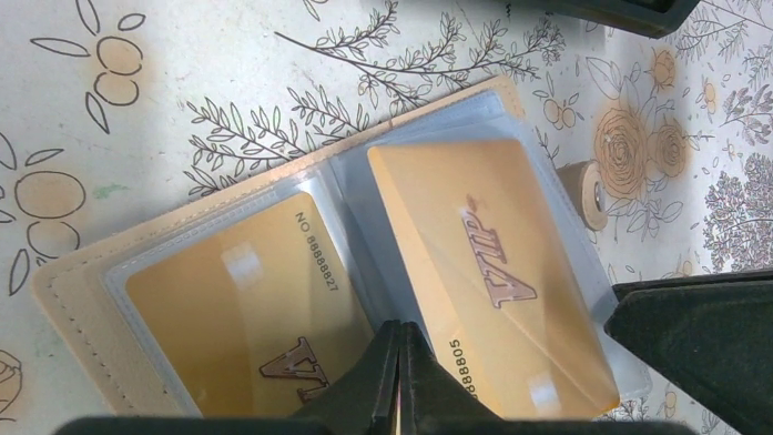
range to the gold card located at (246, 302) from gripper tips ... 4.9 centimetres
